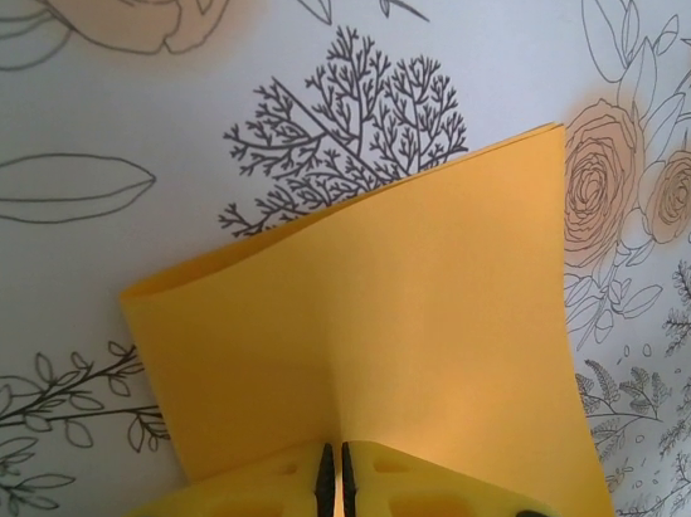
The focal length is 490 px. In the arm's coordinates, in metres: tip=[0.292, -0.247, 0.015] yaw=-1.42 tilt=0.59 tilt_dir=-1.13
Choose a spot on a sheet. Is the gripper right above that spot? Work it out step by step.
Sheet: pixel (398, 332)
Where the gripper would land: (333, 459)
Offset right in the picture ≈ 0.014 m
Offset up in the picture ≈ 0.024 m
Picture right, in the arm's axes = (cos(yaw), sin(yaw)) = (cos(-1.42), sin(-1.42)) = (0.150, -0.989)
Picture up, in the arm's axes = (-sin(yaw), cos(yaw)) = (0.989, 0.150)
Move = offset right × picture right + offset up × picture up = 0.014 × (0.150, -0.989) + 0.024 × (0.989, 0.150) = (0.026, -0.010) m
New position = tip + move = (0.292, -0.247) + (0.026, -0.010) = (0.318, -0.257) m
Distance to move = √(0.026² + (-0.010)²) = 0.028 m
Lined up (within 0.02 m)? 0.028 ≥ 0.02, so no
